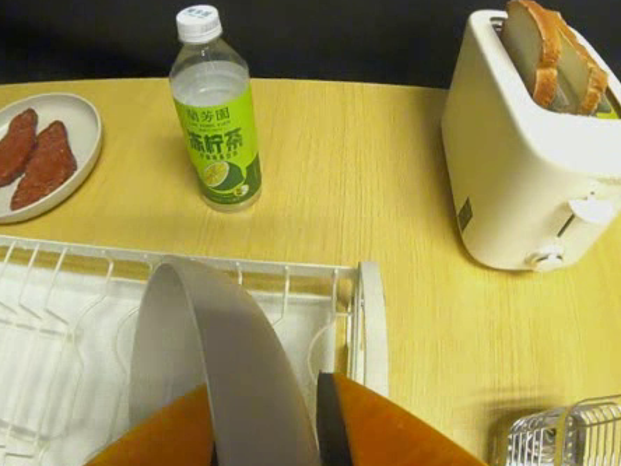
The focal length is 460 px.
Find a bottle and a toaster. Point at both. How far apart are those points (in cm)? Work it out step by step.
Bottle: at (216, 114), depth: about 32.3 cm
Toaster: at (537, 156), depth: about 26.4 cm
Offset across the image: about 21.7 cm
Depth offset = 32.3 - 26.4 = 5.9 cm
Distance = sqrt(offset across the image^2 + depth offset^2) = sqrt(21.7^2 + 5.9^2) = 22.5 cm
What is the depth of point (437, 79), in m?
0.60
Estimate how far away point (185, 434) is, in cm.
10.0
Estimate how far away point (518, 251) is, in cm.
34.2
